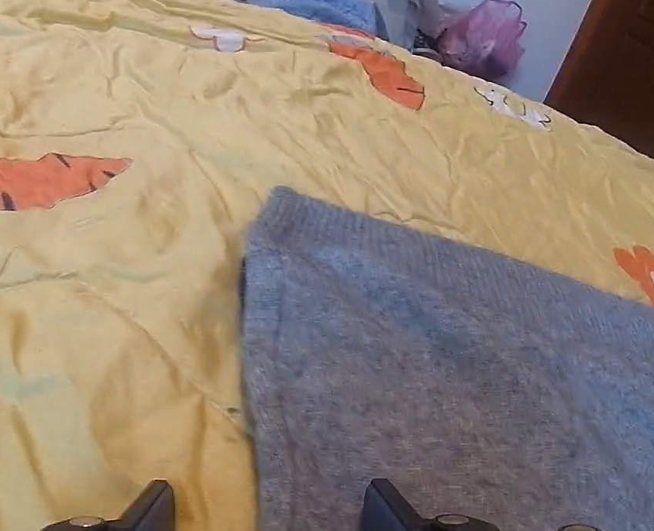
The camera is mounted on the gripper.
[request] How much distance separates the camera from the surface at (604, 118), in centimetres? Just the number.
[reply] 228.4
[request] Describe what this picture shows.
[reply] A grey knit garment lies on a yellow sheet with orange and white printed shapes, with dark gripper tips at the bottom edge and a pink plastic bag in the background.
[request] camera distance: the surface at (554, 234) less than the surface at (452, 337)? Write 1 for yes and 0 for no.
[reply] 0
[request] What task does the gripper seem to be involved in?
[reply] Probably folding or handling clothing
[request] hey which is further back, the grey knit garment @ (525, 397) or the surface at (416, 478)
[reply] grey knit garment @ (525, 397)
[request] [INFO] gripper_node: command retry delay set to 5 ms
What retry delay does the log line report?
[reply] 5 ms
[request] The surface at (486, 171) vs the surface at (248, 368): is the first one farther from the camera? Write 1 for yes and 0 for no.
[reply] 1
